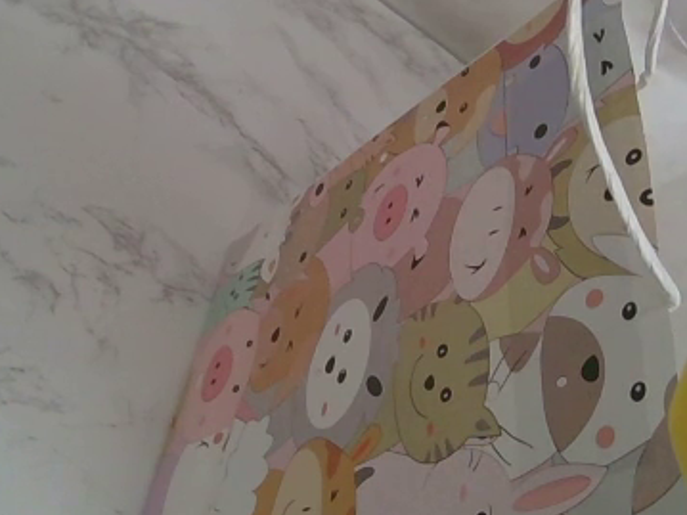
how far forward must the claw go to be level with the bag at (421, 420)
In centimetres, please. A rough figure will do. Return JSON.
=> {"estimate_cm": 9}
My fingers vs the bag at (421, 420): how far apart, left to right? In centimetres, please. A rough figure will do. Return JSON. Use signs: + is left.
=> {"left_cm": -4}
